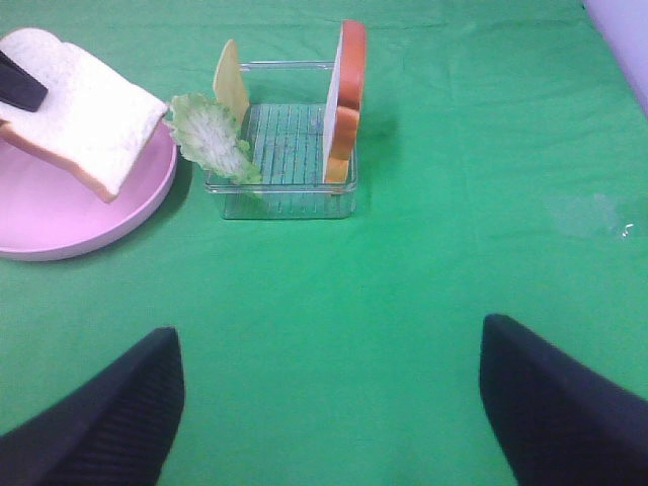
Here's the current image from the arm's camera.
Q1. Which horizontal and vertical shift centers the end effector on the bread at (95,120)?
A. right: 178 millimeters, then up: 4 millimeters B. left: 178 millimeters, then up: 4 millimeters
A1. B

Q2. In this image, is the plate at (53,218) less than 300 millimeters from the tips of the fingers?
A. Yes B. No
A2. B

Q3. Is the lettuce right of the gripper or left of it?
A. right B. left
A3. B

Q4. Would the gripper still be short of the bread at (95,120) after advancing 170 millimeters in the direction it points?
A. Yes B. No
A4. A

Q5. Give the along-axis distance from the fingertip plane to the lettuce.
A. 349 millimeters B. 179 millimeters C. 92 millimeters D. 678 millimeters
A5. A

